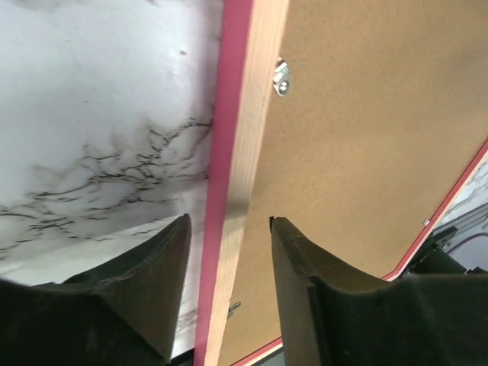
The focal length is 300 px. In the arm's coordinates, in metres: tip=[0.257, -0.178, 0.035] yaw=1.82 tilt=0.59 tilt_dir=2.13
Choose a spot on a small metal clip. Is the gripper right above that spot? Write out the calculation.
Small metal clip: at (282, 80)
Spot straight below the gripper: (227, 217)
Offset right in the picture ≈ 0.036 m
Offset up in the picture ≈ 0.061 m
Picture right, in the arm's axes = (cos(yaw), sin(yaw)) = (cos(1.82), sin(1.82)) = (-0.247, 0.969)
Picture up, in the arm's axes = (-sin(yaw), cos(yaw)) = (-0.969, -0.247)
Move = offset right × picture right + offset up × picture up = 0.036 × (-0.247, 0.969) + 0.061 × (-0.969, -0.247) = (-0.068, 0.020) m
New position = tip + move = (0.257, -0.178) + (-0.068, 0.020) = (0.189, -0.158) m
Distance to move = √((-0.068)² + 0.020²) = 0.071 m
Lined up (within 0.02 m)? 0.071 ≥ 0.02, so no
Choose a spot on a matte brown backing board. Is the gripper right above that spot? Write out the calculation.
Matte brown backing board: at (380, 123)
Spot straight below the gripper: (227, 217)
Offset right in the picture ≈ 0.121 m
Offset up in the picture ≈ 0.015 m
Picture right, in the arm's axes = (cos(yaw), sin(yaw)) = (cos(1.82), sin(1.82)) = (-0.247, 0.969)
Picture up, in the arm's axes = (-sin(yaw), cos(yaw)) = (-0.969, -0.247)
Move = offset right × picture right + offset up × picture up = 0.121 × (-0.247, 0.969) + 0.015 × (-0.969, -0.247) = (-0.044, 0.114) m
New position = tip + move = (0.257, -0.178) + (-0.044, 0.114) = (0.213, -0.064) m
Distance to move = √((-0.044)² + 0.114²) = 0.122 m
Lined up (within 0.02 m)? 0.122 ≥ 0.02, so no
